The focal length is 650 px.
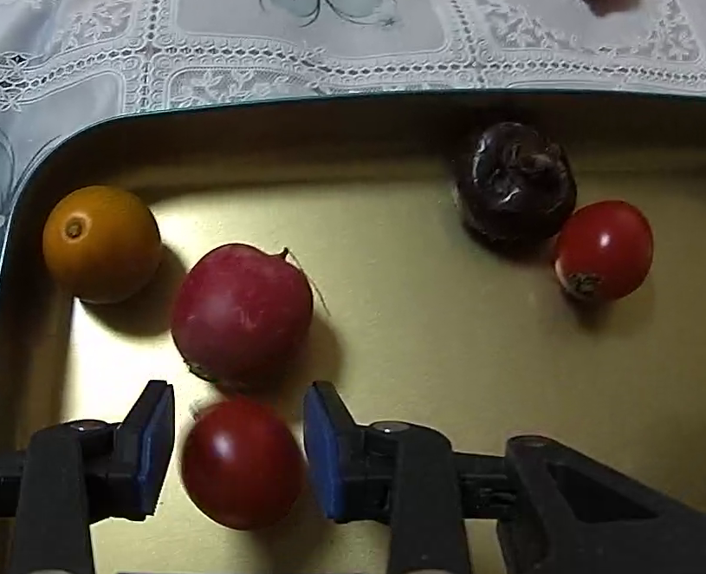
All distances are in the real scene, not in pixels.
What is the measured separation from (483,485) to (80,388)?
0.14 m

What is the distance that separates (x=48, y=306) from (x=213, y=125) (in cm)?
8.2

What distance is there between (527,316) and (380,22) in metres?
0.14

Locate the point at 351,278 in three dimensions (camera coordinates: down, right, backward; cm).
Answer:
(-0.3, -0.1, -21.7)

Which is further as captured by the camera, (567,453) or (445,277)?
(445,277)

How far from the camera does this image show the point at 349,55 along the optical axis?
0.26m

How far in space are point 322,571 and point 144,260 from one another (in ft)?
0.36

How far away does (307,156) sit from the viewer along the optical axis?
0.736ft

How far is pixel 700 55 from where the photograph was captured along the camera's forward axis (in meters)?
0.27

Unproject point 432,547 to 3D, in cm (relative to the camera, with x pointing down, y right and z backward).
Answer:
(3.1, 1.0, -7.3)

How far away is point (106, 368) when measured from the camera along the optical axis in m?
0.20

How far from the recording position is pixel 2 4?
249 millimetres

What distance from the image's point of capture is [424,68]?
25.7 centimetres

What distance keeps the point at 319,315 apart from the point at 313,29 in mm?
128

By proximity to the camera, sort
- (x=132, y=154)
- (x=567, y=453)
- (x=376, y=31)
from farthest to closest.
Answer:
1. (x=376, y=31)
2. (x=132, y=154)
3. (x=567, y=453)

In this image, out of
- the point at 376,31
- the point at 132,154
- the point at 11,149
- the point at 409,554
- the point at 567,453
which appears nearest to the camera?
the point at 409,554

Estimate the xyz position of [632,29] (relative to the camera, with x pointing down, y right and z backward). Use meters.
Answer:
(-0.120, 0.141, -0.277)

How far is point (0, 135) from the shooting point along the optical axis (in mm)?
232

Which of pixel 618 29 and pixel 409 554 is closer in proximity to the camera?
pixel 409 554

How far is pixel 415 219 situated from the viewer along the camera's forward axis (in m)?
0.23

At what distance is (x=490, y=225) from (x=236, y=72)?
4.41 inches

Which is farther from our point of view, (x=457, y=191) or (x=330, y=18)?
(x=330, y=18)

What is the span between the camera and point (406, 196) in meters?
0.23
